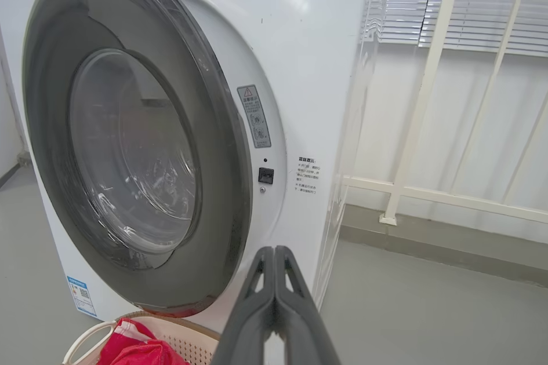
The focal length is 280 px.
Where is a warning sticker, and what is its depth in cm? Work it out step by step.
Location: (249, 93)
Edge pixels: (245, 85), (264, 147)
Apparent span = √((264 - 245)² + (147 - 85)²) = 65 px
Actual span ≈ 8.4 cm
Distance from the camera = focal length · actual span / apparent span = 280 · 8.4 / 65 = 36.2 cm
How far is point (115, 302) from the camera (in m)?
0.637
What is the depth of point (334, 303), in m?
0.836
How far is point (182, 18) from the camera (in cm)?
27.8
